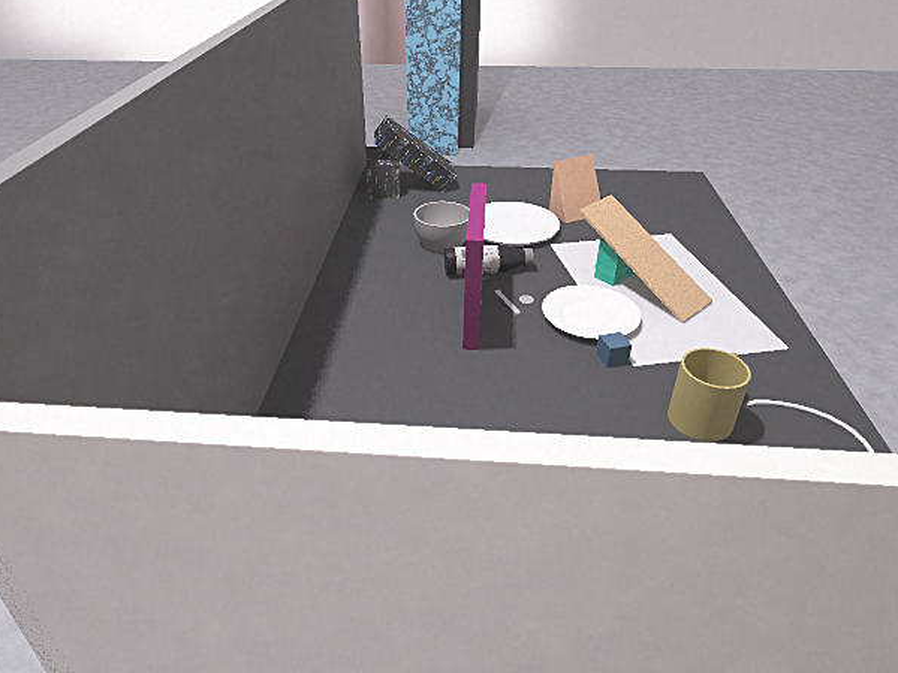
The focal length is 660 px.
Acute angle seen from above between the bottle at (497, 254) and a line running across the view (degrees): 8°
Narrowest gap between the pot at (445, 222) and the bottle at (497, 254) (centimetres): 3.8 cm
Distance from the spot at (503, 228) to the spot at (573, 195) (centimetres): 15.6 cm
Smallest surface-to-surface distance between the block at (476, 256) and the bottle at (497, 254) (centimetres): 1.0 cm
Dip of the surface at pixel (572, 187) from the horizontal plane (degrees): 61°
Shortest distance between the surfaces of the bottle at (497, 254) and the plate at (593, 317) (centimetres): 8.0 cm
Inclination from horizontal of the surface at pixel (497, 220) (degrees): 1°
